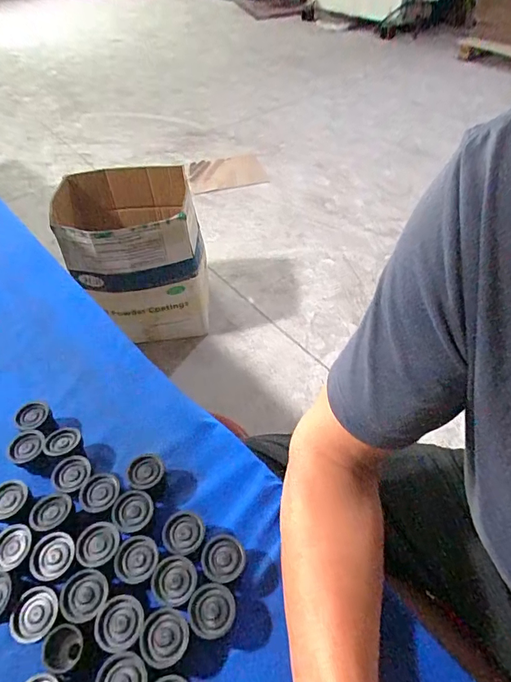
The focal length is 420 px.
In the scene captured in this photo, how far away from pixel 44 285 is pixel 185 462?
0.36 metres

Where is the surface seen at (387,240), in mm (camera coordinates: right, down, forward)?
(600, -457, 1890)

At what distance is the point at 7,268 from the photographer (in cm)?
61.6

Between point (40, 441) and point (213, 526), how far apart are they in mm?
191

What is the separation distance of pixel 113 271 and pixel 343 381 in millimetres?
993

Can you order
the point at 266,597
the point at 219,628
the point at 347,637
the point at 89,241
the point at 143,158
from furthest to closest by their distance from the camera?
the point at 143,158
the point at 89,241
the point at 266,597
the point at 219,628
the point at 347,637

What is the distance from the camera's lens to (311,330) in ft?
4.88

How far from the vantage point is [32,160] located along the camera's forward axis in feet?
6.46

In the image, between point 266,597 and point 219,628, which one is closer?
point 219,628

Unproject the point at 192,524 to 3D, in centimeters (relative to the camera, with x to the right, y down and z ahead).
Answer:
(-5.5, 15.8, 35.9)

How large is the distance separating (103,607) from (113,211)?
47.31 inches

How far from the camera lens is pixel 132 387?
0.49 m

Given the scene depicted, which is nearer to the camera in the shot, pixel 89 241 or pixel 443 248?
pixel 443 248

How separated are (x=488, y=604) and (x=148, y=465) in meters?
0.36

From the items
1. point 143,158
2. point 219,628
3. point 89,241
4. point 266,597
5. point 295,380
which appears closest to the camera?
point 219,628

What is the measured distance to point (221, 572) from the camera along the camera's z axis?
33.4 centimetres

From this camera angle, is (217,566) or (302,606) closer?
(302,606)

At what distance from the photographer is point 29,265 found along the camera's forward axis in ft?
1.99

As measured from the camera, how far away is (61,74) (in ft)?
6.42

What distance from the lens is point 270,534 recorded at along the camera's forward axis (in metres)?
0.38

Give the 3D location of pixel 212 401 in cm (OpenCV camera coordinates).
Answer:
(-13.4, 18.9, 130.9)

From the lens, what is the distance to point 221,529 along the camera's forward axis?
0.39 metres

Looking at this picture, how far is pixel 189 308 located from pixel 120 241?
331 mm
